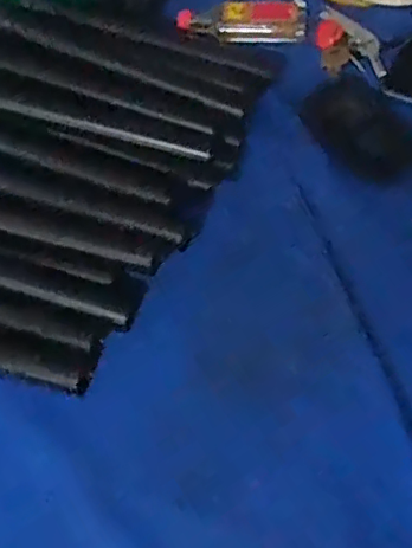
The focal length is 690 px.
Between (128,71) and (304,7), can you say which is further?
(304,7)

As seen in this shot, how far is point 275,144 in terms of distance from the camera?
22.78 inches

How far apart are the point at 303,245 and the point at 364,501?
183 millimetres

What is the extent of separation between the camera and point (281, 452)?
46.3 centimetres

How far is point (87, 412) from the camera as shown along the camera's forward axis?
1.549ft

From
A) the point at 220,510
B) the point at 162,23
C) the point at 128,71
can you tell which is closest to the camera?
the point at 220,510

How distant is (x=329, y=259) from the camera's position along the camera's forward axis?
509 millimetres

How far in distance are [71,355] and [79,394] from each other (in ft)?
0.091

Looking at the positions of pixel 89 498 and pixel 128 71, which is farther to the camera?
pixel 128 71

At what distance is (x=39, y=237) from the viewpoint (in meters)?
0.526

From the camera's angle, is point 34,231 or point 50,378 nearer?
point 50,378

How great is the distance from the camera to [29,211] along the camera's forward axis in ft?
1.772

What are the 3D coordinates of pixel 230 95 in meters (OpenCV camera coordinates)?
(0.021, -0.154, 0.587)

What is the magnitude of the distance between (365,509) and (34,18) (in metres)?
0.471

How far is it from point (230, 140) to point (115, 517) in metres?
0.291

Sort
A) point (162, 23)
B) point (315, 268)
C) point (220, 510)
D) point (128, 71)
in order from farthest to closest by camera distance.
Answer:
point (162, 23)
point (128, 71)
point (315, 268)
point (220, 510)

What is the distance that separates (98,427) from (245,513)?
0.359 feet

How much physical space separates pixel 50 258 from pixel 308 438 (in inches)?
8.87

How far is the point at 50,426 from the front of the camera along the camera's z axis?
1.532ft

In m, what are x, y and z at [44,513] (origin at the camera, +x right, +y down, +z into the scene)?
(-0.101, 0.148, 0.446)

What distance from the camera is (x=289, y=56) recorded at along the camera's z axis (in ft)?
2.122

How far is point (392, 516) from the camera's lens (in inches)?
16.81

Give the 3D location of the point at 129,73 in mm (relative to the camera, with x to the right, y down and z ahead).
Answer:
(-63, -165, 560)
